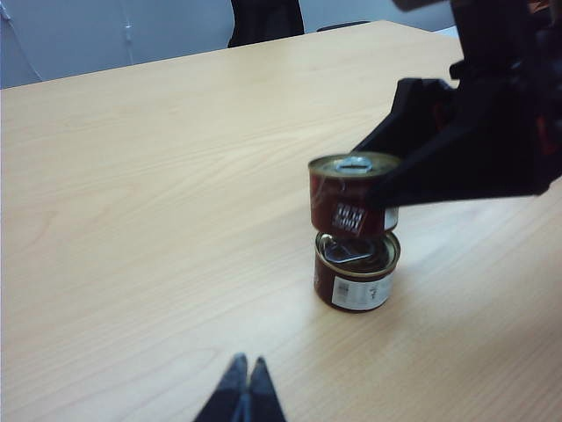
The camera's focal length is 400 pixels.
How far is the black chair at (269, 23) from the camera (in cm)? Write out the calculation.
True size: about 29.3 cm
Edge pixels: (234, 23), (302, 23)
Apparent size = 302 - 234 = 68 px
Distance from the camera = focal length * true size / apparent size = 400 * 29.3 / 68 = 172.4 cm
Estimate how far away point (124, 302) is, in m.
0.272
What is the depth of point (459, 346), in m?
0.243
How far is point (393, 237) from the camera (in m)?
0.262
